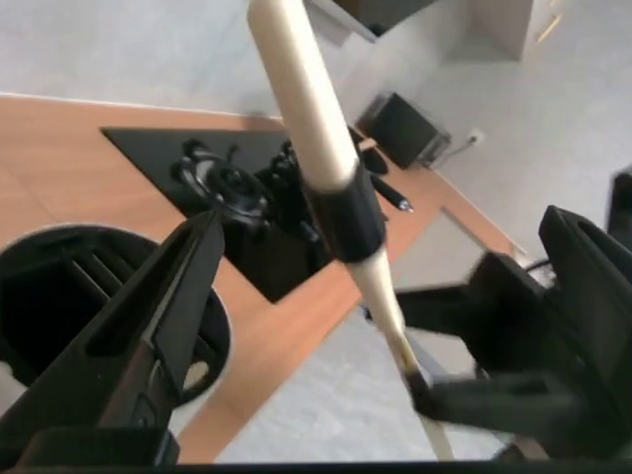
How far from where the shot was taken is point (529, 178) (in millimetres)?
1810

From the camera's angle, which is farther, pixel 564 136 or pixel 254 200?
pixel 564 136

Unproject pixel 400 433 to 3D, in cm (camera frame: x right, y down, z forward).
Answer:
(35.5, 81.7, 174.3)

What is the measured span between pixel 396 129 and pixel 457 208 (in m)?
0.414

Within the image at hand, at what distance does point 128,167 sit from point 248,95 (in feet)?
1.378

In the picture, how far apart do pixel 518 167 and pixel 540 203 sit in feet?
0.604

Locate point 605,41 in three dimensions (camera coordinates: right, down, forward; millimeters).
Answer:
(1151, -780, 1606)

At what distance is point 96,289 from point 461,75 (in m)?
1.935

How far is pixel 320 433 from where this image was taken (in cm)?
151.2

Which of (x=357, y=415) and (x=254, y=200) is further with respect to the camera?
(x=357, y=415)

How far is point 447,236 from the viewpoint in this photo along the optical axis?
167.5 centimetres

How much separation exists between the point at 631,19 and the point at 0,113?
6.616 ft

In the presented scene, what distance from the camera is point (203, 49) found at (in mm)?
767

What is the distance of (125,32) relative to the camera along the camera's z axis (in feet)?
2.092

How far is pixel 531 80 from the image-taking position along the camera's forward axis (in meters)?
1.752

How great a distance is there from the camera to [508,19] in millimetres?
1443

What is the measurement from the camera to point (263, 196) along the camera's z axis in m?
0.791

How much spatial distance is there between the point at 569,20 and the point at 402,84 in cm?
71.9

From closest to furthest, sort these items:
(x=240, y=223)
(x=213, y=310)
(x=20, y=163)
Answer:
(x=213, y=310), (x=20, y=163), (x=240, y=223)

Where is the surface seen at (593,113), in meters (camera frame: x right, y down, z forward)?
(1.144, -0.509, 1.669)

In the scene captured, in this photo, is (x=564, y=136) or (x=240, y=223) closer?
(x=240, y=223)

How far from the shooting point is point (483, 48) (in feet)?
5.950

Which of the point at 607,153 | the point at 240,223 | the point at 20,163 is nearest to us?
the point at 20,163
